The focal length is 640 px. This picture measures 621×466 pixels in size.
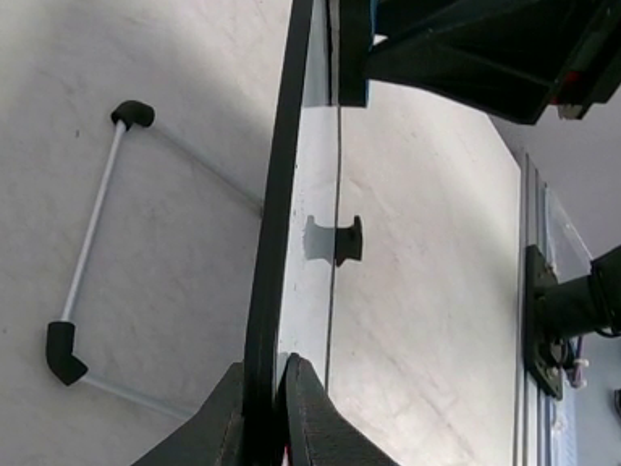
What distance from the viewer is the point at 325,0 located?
0.815ft

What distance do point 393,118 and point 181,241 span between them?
0.320 m

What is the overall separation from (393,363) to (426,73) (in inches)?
8.92

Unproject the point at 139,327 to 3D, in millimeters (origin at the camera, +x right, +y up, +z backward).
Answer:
(-79, -44, -286)

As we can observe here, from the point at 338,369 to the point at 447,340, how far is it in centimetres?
16.7

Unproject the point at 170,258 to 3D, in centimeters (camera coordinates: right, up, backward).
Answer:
(-7.1, -1.3, -31.7)

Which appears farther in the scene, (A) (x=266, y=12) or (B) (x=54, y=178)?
(A) (x=266, y=12)

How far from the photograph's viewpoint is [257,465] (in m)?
0.116

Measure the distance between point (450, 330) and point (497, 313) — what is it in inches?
4.73

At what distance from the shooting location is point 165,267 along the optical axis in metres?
0.313

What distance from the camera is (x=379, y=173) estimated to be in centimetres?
53.3

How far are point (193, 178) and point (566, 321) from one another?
1.650ft

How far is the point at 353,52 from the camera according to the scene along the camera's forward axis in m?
0.287

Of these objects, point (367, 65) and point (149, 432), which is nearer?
point (149, 432)

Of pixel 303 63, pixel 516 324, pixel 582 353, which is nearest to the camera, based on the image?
pixel 303 63

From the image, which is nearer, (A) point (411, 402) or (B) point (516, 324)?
(A) point (411, 402)

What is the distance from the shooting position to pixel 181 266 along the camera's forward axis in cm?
32.2

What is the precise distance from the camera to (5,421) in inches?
8.71

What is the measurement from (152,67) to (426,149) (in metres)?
0.337

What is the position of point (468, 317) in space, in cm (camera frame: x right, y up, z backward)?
(14.2, -7.8, -57.8)

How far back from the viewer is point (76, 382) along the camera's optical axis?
250mm

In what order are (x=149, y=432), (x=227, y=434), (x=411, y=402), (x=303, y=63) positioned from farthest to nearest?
(x=411, y=402) → (x=149, y=432) → (x=303, y=63) → (x=227, y=434)

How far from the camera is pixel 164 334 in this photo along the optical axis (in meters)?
0.296
